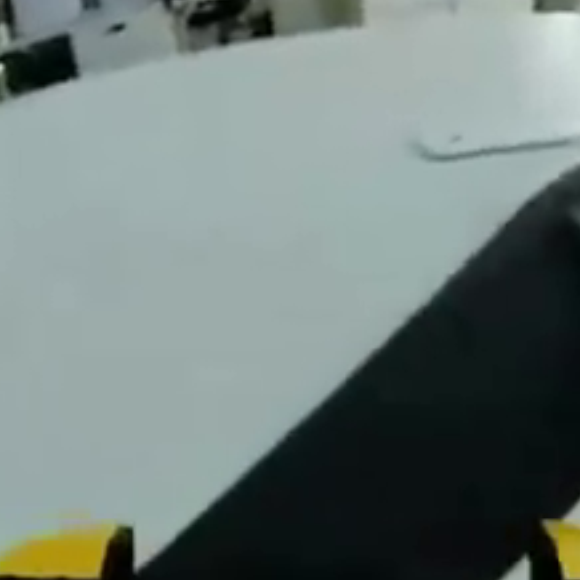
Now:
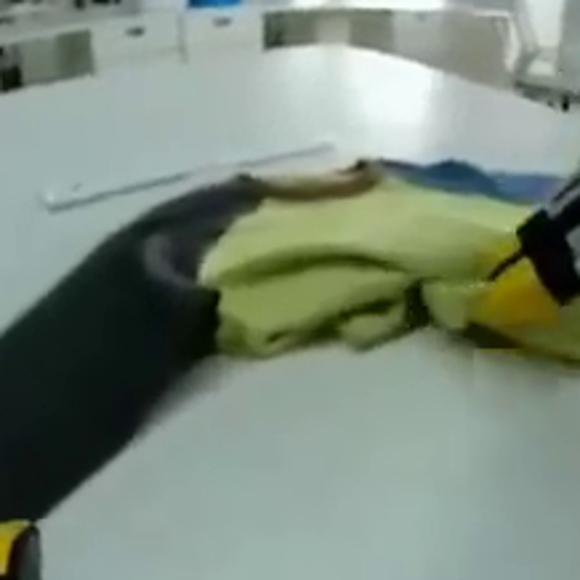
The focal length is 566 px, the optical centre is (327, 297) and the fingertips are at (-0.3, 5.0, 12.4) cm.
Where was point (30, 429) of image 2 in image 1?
[512, 418]
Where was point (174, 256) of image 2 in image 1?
out of view
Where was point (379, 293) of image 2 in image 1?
out of view
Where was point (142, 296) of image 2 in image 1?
out of view
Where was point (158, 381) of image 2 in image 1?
out of view
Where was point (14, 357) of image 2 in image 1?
[460, 328]
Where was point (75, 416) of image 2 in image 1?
[563, 407]
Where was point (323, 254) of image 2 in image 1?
out of view
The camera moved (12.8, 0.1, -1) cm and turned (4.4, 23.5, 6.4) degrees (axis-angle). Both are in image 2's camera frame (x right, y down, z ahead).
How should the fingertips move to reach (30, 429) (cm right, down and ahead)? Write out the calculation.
Match in image 1: (512, 418)
Lens distortion: too large to triangulate
Estimated depth ≈ 23.3 cm
Right of the camera ≈ -13.9 cm
Down from the camera ≈ 6.2 cm
From the fingertips = (right, down, depth) - fingertips = (-13.9, 6.2, 23.3) - (-0.3, 5.0, 12.4) = (-13.6, 1.2, 10.9) cm
Between the fingers? no
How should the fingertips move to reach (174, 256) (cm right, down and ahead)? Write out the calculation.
Match in image 1: out of view, so can't triangulate
Estimated depth ≈ 34.9 cm
Right of the camera ≈ -9.7 cm
Down from the camera ≈ -2.6 cm
From the fingertips = (right, down, depth) - fingertips = (-9.7, -2.6, 34.9) - (-0.3, 5.0, 12.4) = (-9.4, -7.6, 22.5) cm
Between the fingers? no
